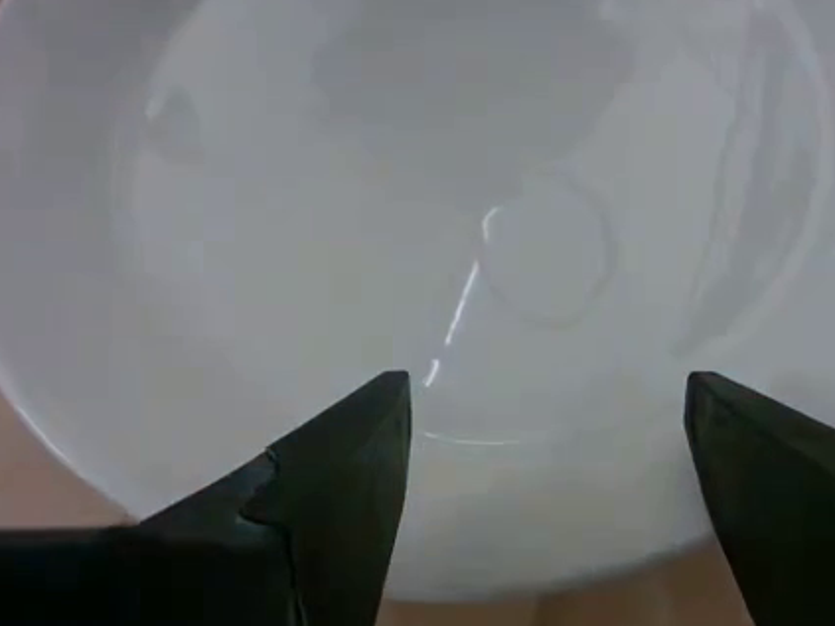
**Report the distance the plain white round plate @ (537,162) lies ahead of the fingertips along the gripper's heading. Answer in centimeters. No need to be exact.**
5 cm

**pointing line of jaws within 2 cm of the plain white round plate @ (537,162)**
no

